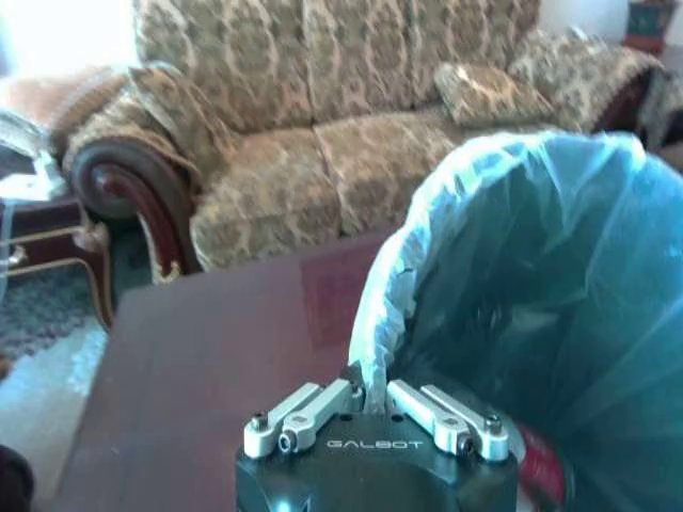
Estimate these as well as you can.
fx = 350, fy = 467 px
Between pixel [603, 33] and pixel [201, 212], the one lying at greater depth is pixel [603, 33].
From the lens, pixel [54, 414] is about 1.20 metres away.
The distance between the lens and pixel [473, 45] is 1.75 metres.
Pixel [303, 364] sits 0.63 metres from the camera.
Relative to the camera, pixel [296, 159] sits at a depth of 1.39 metres.
By my estimate, pixel [74, 155] is 1.04 metres from the camera.
The estimated distance from pixel [303, 364] to pixel [473, 45] is 1.64 metres.
The vector from pixel [201, 212] to pixel [54, 414] has a length of 0.74 metres.
